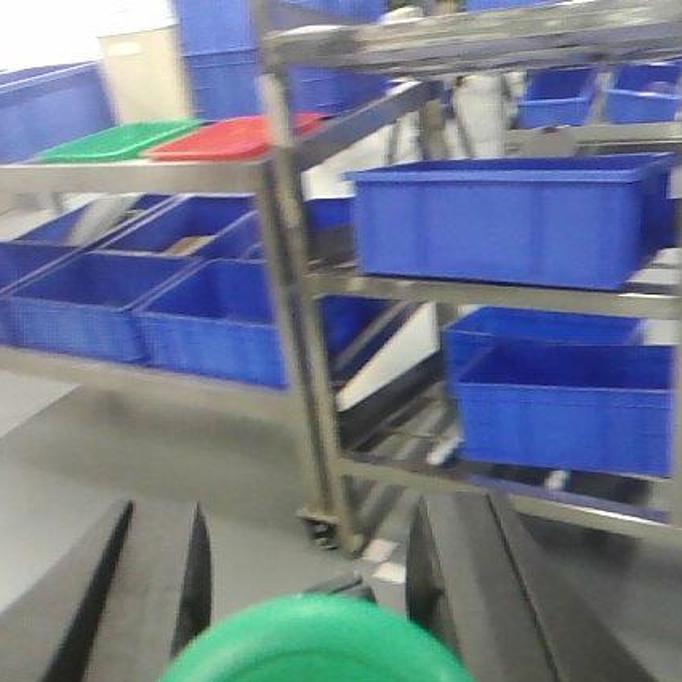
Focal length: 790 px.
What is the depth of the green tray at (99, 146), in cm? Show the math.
Physical span ≈ 35.3 cm
Endpoints: (39, 159), (199, 127)
Span in pixels = sqrt((199 - 39)^2 + (159 - 127)^2) = 163 px
Depth = focal length * physical span / span in pixels = 790 * 35.3 / 163 = 171.1 cm
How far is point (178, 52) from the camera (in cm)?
184.4
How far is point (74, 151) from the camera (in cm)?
175.2
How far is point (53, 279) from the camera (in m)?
2.148
